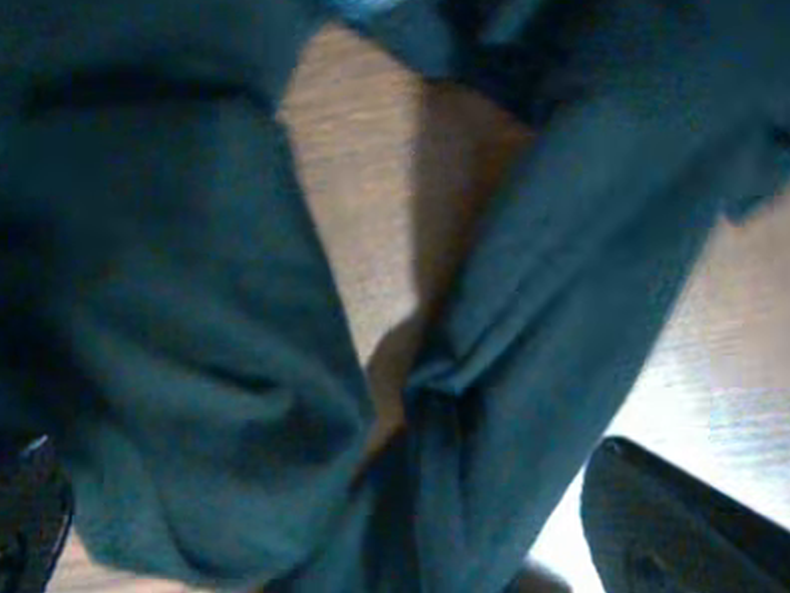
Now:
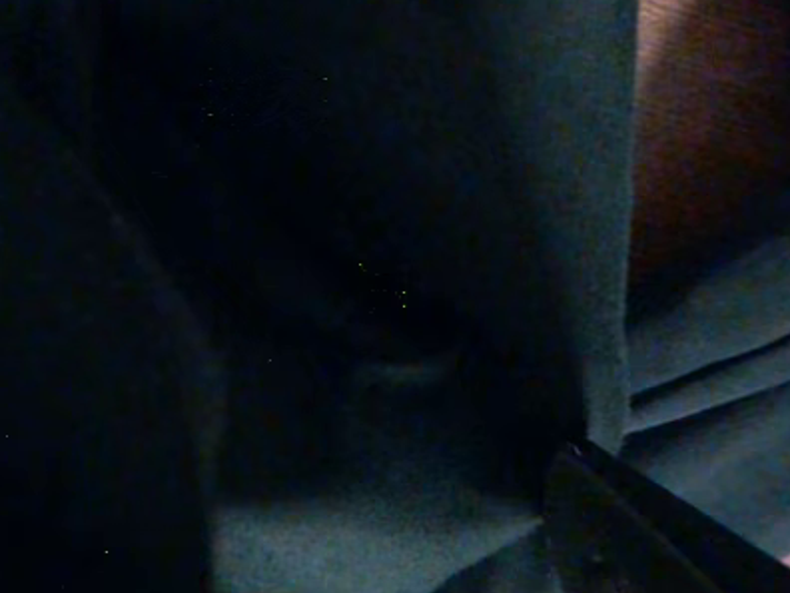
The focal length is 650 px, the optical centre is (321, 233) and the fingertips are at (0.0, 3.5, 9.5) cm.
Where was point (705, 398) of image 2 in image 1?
[509, 333]
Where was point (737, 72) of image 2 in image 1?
[468, 139]
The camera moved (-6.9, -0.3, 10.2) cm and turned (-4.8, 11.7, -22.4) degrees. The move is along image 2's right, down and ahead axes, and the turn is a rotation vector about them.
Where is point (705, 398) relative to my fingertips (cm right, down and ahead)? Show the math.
In image 1: (509, 333)
Lens distortion: small
Without the rotation = (509, 333) rotated by (4.8, -11.7, 22.4) degrees = (334, 313)
Disparity in x = 334 - 705 = -371 px
Pixels from centre = 334 - 321 = 13 px
Depth = (focal length * move right - pixels from centre * move ahead) / disparity = (650 * (-6.9) - 13 * 10.2) / (-371) = (-4485 - 132.6) / (-371) = -4617.6 / (-371) = 12.4 cm
Right of the camera = (x - centre x) * depth / focal length = (705 - 321) * 12.4 / 650 = 7.3 cm
Down from the camera = (y - centre y) * depth / focal length = (398 - 233) * 12.4 / 650 = 3.1 cm
From the fingertips = (right, down, depth) - fingertips = (7.3, 3.1, 12.4) - (0.0, 3.5, 9.5) = (7.3, -0.4, 2.9) cm
If I closed now, would that point be between the fingertips? no
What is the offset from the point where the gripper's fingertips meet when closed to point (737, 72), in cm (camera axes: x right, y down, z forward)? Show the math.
In image 1: (468, 139)
Lens distortion: small
Without the rotation = (468, 139) rotated by (4.8, -11.7, 22.4) degrees = (371, 125)
Disparity in x = 371 - 737 = -366 px
Pixels from centre = 371 - 321 = 50 px
Depth = (focal length * move right - pixels from centre * move ahead) / disparity = (650 * (-6.9) - 50 * 10.2) / (-366) = (-4485 - 510) / (-366) = -4995 / (-366) = 13.6 cm
Right of the camera = (x - centre x) * depth / focal length = (737 - 321) * 13.6 / 650 = 8.7 cm
Down from the camera = (y - centre y) * depth / focal length = (72 - 233) * 13.6 / 650 = -3.4 cm
From the fingertips = (right, down, depth) - fingertips = (8.7, -3.4, 13.6) - (0.0, 3.5, 9.5) = (8.7, -6.9, 4.1) cm
If I closed now, would that point be between the fingertips? no
